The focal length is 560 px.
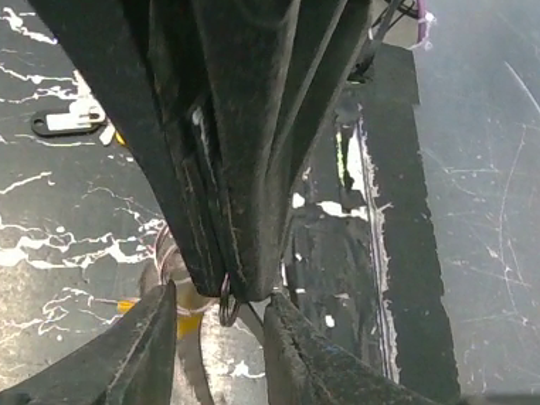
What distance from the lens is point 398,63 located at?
52.9 centimetres

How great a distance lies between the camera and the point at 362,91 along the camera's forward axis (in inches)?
19.53

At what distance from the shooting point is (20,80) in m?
0.395

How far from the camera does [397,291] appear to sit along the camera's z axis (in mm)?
415

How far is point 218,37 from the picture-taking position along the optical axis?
0.090 meters

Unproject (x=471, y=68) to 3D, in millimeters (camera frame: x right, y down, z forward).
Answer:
(193, -129, 562)

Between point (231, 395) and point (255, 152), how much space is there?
269 millimetres

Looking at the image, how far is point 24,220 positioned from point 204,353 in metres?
0.145

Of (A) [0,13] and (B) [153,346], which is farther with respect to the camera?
(A) [0,13]

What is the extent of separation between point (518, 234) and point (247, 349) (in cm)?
26.3

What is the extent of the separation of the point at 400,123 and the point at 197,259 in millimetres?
394

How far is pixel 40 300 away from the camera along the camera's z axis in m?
0.329

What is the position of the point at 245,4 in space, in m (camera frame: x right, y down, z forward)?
(-0.004, -0.030, 0.086)

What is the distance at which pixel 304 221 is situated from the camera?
42.0cm

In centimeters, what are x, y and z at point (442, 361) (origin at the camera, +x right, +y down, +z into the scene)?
(12.3, 11.4, 40.1)

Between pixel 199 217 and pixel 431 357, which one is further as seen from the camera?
pixel 431 357

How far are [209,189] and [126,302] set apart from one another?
0.251 metres

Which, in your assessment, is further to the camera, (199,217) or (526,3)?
(526,3)

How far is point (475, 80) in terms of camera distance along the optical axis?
55.6cm

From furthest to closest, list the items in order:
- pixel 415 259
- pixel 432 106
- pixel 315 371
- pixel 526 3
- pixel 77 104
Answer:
1. pixel 526 3
2. pixel 432 106
3. pixel 415 259
4. pixel 77 104
5. pixel 315 371

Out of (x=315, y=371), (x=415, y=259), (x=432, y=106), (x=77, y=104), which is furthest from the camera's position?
(x=432, y=106)

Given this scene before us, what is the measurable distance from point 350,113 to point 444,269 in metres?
0.149

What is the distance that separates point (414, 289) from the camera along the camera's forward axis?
0.421 metres
